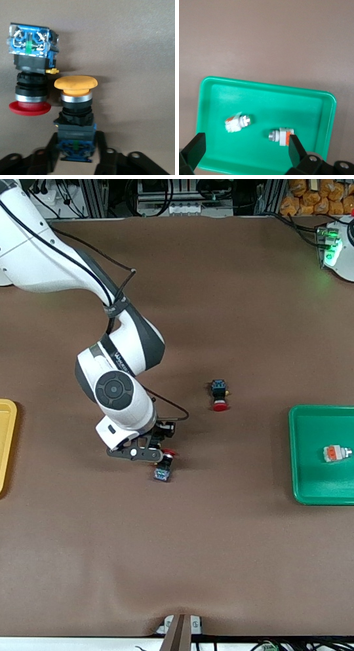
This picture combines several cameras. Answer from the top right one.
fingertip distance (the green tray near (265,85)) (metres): 0.189
